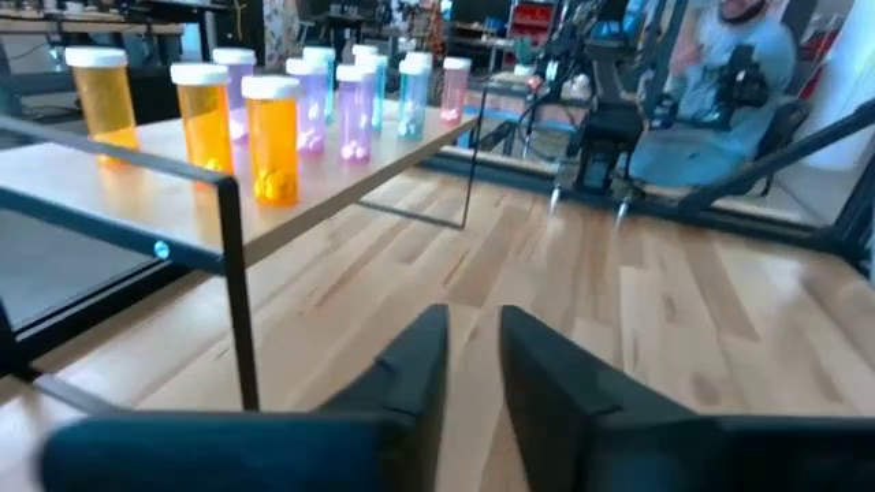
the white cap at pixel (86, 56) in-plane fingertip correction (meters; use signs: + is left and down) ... (+0.195, -0.072)
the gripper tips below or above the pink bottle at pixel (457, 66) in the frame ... below
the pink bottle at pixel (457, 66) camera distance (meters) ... 0.443
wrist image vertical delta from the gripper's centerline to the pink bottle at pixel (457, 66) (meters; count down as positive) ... -0.077
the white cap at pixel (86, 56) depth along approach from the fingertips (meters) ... 0.151
